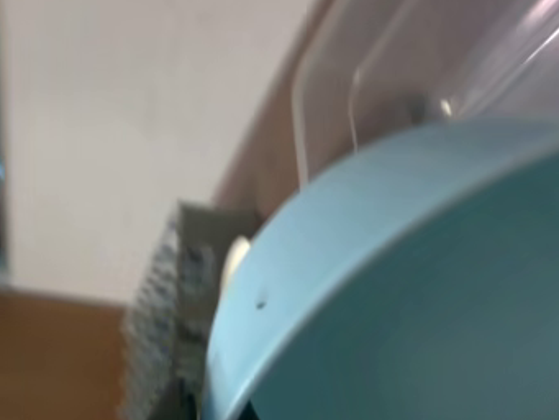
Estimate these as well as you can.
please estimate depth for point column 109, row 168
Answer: ~83.1 centimeters
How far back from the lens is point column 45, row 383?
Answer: ~109.7 centimeters
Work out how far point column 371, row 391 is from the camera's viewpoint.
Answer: ~14.7 centimeters
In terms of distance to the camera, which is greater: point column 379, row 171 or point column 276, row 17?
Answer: Point column 276, row 17
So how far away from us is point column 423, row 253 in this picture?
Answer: ~13.5 centimeters
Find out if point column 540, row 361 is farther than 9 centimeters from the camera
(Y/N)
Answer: Y
